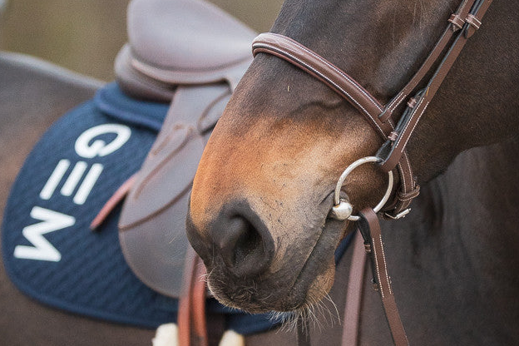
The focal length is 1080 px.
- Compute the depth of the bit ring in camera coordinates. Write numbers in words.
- Four feet
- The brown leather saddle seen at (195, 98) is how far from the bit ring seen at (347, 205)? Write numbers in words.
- Two feet
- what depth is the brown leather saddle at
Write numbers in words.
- Six feet
